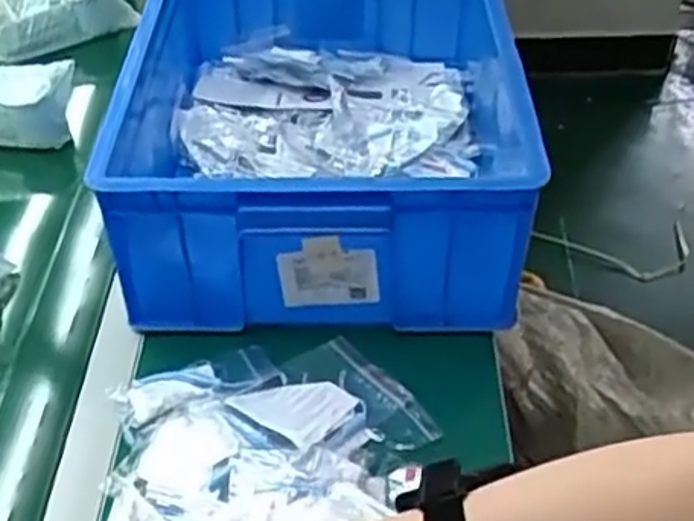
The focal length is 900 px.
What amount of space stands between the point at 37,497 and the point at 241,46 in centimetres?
58.5

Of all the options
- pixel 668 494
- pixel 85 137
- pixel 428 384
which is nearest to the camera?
pixel 668 494

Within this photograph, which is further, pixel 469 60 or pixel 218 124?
pixel 469 60

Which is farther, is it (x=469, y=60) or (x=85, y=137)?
(x=85, y=137)

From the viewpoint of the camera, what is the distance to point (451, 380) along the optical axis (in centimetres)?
73.4

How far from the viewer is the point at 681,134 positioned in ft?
6.955

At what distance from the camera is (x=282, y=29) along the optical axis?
1.046 metres

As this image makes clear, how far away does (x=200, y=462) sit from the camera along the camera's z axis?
0.641 metres

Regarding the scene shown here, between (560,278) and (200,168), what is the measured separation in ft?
3.697

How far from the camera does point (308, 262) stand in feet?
2.388

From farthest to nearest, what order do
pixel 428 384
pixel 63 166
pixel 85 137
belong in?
pixel 85 137 → pixel 63 166 → pixel 428 384

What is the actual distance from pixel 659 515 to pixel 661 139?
72.04 inches

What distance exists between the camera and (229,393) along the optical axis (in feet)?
2.274

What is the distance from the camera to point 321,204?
66.5cm

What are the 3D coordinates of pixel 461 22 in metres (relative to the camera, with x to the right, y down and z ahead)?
(0.129, -0.269, 1.032)

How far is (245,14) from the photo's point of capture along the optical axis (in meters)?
1.036

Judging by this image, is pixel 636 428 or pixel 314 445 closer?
pixel 314 445

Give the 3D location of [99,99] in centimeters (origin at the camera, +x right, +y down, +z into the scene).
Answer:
(-34.9, -22.7, 125.9)

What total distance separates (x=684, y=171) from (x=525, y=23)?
20.21 inches

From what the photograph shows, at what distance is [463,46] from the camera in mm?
1045

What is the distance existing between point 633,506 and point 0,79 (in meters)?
0.783

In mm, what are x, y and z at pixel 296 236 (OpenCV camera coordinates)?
(-39, -18, 687)

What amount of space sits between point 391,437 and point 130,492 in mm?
197
